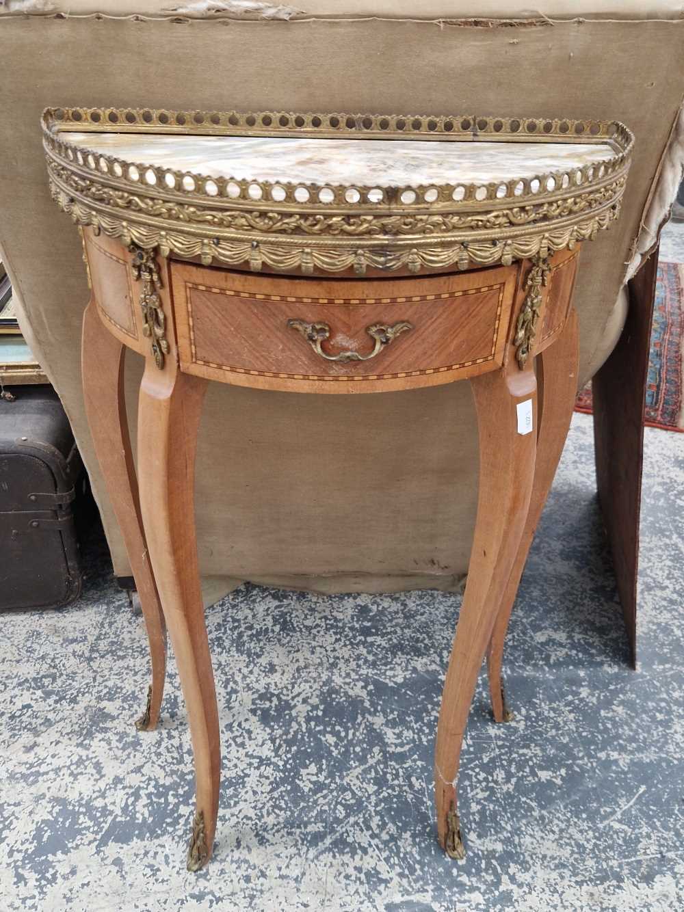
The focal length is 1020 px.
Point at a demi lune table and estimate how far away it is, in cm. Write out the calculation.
Pixel: (327, 321)
Endpoints: (196, 868), (371, 119)
Size in the image = sqrt((371 - 196)**2 + (868 - 119)**2) = 769 px
True size ~ 66.2 cm
Distance = focal length * true size / size in the image = 1020 * 66.2 / 769 = 87.8 cm
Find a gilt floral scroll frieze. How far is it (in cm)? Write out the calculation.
Pixel: (335, 209)
Endpoints: (52, 186), (617, 204)
Size in the image = sqrt((617 - 52)**2 + (204 - 186)**2) = 565 px
True size ~ 44.8 cm
Distance = focal length * true size / size in the image = 1020 * 44.8 / 565 = 80.9 cm
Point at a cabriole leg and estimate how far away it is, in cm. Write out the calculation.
Pixel: (182, 569)
Endpoints: (149, 357), (207, 857)
Size in the image = sqrt((207 - 149)**2 + (857 - 357)**2) = 503 px
True size ~ 48.0 cm
Distance = focal length * true size / size in the image = 1020 * 48.0 / 503 = 97.3 cm
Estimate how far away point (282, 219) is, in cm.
78.8
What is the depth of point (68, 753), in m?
1.24
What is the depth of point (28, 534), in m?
1.40
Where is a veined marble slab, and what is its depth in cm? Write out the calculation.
Pixel: (344, 160)
Endpoints: (66, 137), (604, 160)
Size in the image = sqrt((604 - 66)**2 + (160 - 137)**2) = 538 px
True size ~ 49.4 cm
Distance = focal length * true size / size in the image = 1020 * 49.4 / 538 = 93.7 cm
